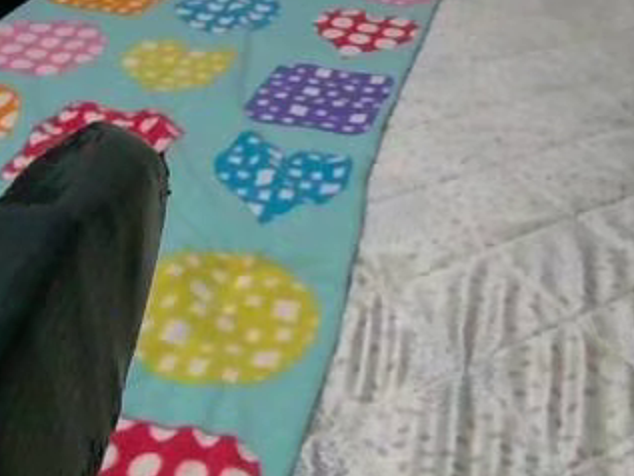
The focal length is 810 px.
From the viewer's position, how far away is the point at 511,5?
42.56 inches

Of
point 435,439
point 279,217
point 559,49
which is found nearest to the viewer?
point 435,439

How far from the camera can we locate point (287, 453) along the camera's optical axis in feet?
1.627

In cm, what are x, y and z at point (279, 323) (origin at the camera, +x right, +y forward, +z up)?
(-2.6, 57.9, -5.9)

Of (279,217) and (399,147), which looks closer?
(279,217)

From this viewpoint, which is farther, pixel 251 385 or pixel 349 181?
pixel 349 181

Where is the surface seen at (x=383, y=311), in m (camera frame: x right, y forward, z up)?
(0.049, 0.598, -0.053)

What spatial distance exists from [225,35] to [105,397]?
0.896 metres

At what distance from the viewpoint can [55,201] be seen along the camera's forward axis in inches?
3.03

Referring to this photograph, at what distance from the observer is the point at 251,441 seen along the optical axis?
0.500 meters

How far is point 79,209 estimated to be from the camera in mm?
76

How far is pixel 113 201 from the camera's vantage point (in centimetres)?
8.1

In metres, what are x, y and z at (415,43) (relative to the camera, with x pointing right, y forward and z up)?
(0.119, 0.959, 0.236)

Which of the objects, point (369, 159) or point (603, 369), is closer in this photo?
point (603, 369)

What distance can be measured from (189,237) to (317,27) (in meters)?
0.428

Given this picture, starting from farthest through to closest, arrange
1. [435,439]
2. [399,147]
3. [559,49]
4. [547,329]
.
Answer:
1. [559,49]
2. [399,147]
3. [547,329]
4. [435,439]

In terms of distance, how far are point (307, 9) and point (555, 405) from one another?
653mm

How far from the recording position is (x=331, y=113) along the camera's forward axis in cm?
81.5

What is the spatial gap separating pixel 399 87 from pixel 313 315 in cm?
37.0

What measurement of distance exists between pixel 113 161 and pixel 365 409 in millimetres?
460

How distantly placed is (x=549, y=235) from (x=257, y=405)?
297mm

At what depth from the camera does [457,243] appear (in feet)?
2.169

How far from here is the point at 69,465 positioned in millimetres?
77
